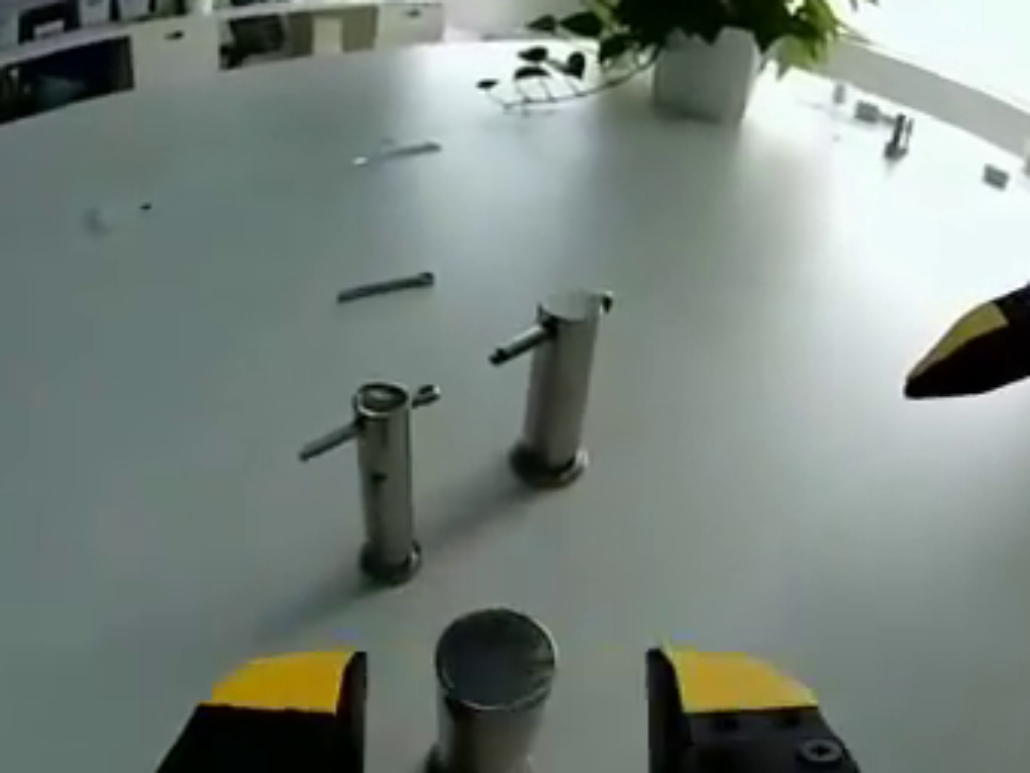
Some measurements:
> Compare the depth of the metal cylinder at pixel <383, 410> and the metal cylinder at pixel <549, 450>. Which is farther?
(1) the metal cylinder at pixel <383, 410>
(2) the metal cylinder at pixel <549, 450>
2
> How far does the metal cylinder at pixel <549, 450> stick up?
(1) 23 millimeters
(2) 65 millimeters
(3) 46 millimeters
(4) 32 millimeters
2
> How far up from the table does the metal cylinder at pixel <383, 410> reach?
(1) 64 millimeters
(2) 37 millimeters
1
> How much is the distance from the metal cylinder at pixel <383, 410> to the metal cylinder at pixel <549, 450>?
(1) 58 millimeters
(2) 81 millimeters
2
